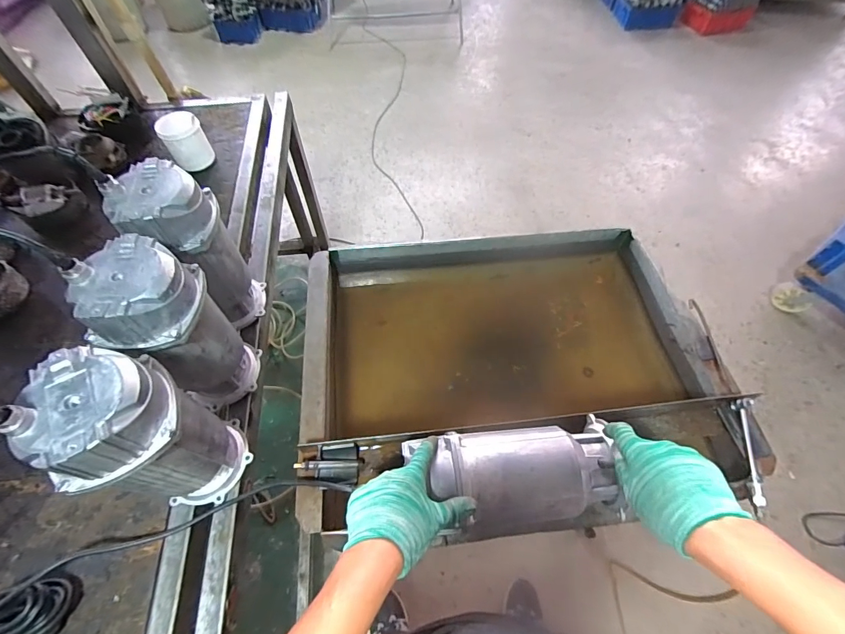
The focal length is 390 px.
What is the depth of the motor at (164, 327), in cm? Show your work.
Endpoints: (63, 271), (259, 376)
Physical span ≈ 32.7 cm
Span in the image = sqrt((259 - 63)^2 + (376 - 271)^2) = 222 px
Depth = focal length * physical span / span in the image = 390 * 32.7 / 222 = 57.4 cm
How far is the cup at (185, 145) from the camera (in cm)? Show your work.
Endpoints: (170, 112), (200, 171)
Physical span ≈ 16.2 cm
Span in the image = sqrt((200 - 170)^2 + (171 - 112)^2) = 66 px
Depth = focal length * physical span / span in the image = 390 * 16.2 / 66 = 95.7 cm
